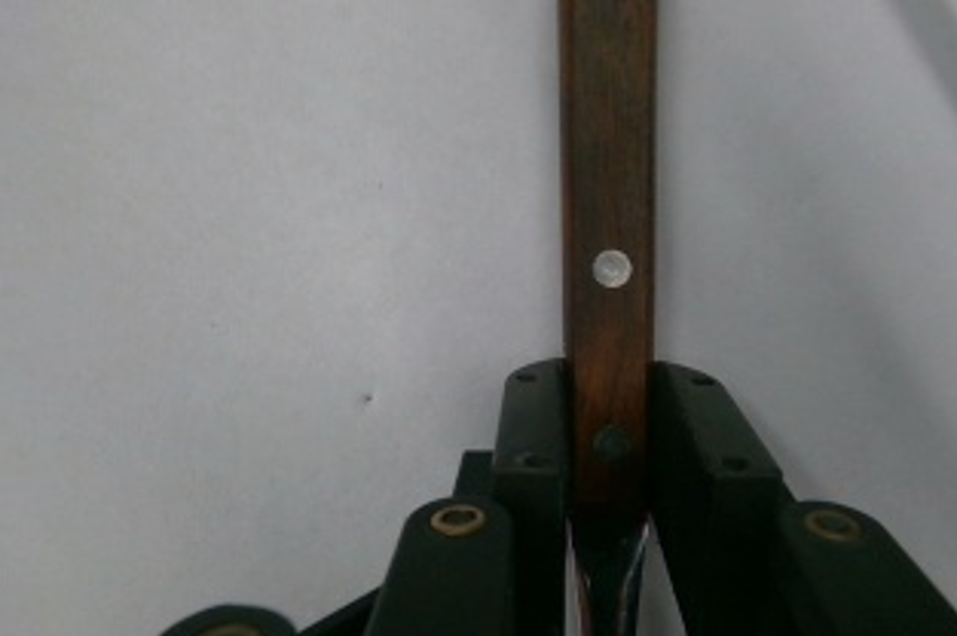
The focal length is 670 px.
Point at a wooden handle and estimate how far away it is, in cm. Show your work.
Location: (600, 347)
Endpoints: (567, 256), (652, 256)
Size in pixels = 652 − 567 = 85 px
Actual size ≈ 1.1 cm
Distance = focal length × actual size / size in pixels = 670 × 1.1 / 85 = 8.7 cm
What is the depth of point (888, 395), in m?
0.110
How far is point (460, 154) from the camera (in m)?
0.109
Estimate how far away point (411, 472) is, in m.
0.108
